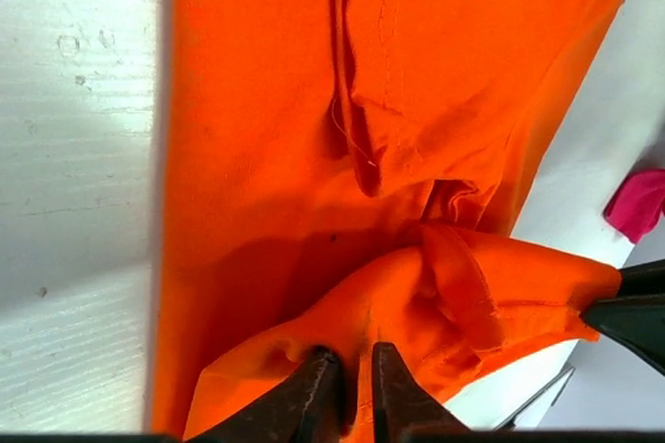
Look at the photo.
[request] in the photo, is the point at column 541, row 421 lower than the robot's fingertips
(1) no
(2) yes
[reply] 2
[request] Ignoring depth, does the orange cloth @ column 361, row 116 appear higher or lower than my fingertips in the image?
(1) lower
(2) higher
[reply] 2
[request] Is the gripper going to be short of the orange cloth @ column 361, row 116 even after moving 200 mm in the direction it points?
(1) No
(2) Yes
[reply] 1
